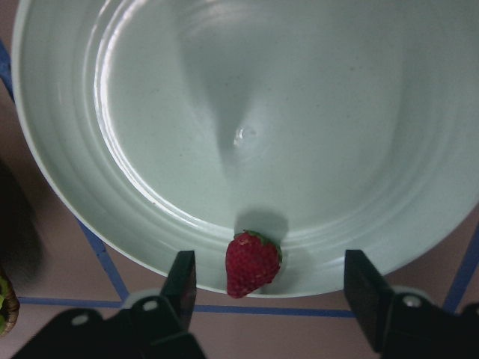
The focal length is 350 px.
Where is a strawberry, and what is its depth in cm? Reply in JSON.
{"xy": [253, 257], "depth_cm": 18.7}
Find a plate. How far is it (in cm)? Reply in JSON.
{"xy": [313, 125], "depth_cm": 15.6}
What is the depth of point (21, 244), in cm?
24.4
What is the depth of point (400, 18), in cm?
12.1
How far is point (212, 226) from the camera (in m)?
0.201
